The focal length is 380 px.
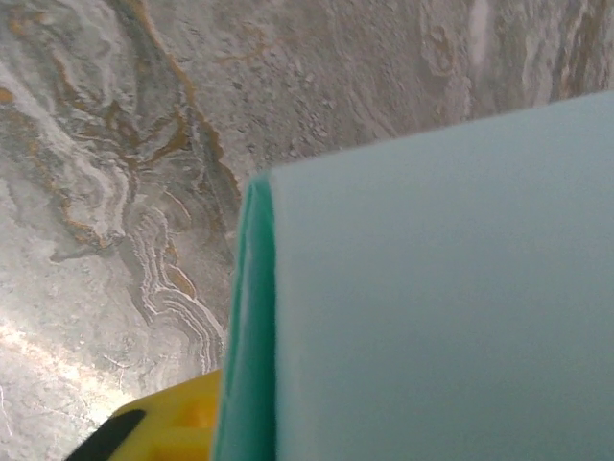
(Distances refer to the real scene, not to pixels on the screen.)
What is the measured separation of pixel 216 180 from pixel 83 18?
6.2 centimetres

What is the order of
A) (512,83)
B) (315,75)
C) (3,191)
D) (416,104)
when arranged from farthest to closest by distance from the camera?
(512,83)
(416,104)
(315,75)
(3,191)

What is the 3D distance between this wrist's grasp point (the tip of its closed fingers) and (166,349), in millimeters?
85

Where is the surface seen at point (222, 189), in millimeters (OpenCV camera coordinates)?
(-34, -16, 143)

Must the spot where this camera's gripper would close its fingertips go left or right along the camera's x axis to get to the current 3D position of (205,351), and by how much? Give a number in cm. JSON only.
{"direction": "left", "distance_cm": 4.6}

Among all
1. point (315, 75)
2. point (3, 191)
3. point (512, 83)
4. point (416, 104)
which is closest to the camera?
point (3, 191)

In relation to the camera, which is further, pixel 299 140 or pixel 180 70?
pixel 299 140

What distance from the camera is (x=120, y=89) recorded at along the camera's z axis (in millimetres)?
119

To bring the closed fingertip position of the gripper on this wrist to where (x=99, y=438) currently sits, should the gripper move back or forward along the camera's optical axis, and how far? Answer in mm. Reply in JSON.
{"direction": "back", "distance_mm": 37}

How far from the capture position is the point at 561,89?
0.21m

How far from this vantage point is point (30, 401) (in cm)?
13.3

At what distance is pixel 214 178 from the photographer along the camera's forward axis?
0.461 feet

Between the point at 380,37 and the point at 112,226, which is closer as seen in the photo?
the point at 112,226

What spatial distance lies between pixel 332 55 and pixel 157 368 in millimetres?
143

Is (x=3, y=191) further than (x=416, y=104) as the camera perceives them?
No

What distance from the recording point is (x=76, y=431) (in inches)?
5.67

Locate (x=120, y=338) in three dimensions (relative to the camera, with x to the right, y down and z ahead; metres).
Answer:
(-0.072, 0.041, 0.142)

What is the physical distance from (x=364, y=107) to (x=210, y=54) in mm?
66

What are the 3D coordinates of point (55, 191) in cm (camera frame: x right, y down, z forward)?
(-8.2, -1.3, 11.9)

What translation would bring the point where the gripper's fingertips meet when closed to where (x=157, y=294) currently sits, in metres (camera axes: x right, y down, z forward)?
(-0.060, -0.011, 0.050)

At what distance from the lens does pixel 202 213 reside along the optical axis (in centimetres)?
14.2

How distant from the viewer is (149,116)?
0.12 metres

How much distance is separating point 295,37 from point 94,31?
66mm

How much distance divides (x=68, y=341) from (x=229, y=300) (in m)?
0.06

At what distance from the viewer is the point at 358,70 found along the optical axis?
0.15 m

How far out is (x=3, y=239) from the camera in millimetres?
116

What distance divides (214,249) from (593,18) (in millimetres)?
238
